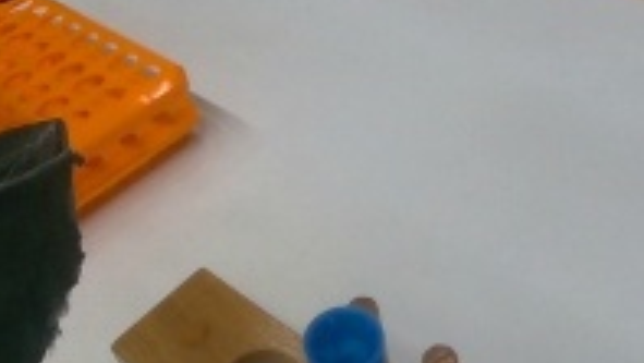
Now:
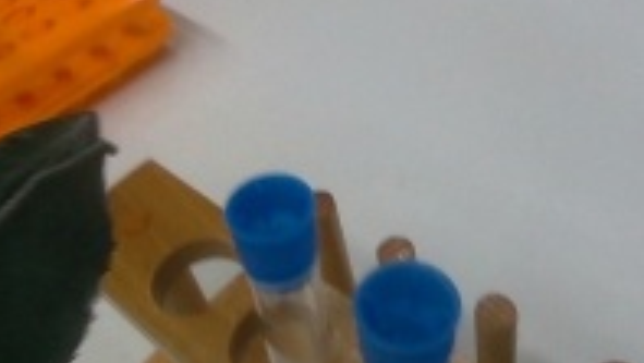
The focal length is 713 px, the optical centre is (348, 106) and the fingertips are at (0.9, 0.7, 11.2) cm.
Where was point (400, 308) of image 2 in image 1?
out of view
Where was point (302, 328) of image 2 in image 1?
out of view
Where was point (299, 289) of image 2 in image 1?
out of view
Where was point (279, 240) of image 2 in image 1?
out of view
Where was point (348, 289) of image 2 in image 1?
out of view
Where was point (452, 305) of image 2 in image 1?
out of view
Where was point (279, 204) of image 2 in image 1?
[350, 336]
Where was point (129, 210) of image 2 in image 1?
[186, 320]
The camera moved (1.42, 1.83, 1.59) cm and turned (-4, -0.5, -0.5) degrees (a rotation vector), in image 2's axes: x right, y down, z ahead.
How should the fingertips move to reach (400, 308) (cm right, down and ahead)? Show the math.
Same point in image 1: out of view, so can't triangulate
Depth: about 11.0 cm
Right of the camera = (x - centre x) * depth / focal length = (400 - 348) * 11.0 / 713 = 0.8 cm
Down from the camera = (y - centre y) * depth / focal length = (308 - 106) * 11.0 / 713 = 3.1 cm
Offset = (right, down, depth) - fingertips = (0.8, 3.1, 11.0) - (0.9, 0.7, 11.2) = (-0.1, 2.4, -0.2) cm
If I closed now, would that point be between the fingertips? no
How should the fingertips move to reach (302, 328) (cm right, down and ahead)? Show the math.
Same point in image 1: out of view, so can't triangulate
Depth: about 14.1 cm
Right of the camera = (x - centre x) * depth / focal length = (302 - 348) * 14.1 / 713 = -0.9 cm
Down from the camera = (y - centre y) * depth / focal length = (328 - 106) * 14.1 / 713 = 4.4 cm
Offset = (right, down, depth) - fingertips = (-0.9, 4.4, 14.1) - (0.9, 0.7, 11.2) = (-1.8, 3.7, 2.9) cm
If I closed now, would that point be between the fingertips? no
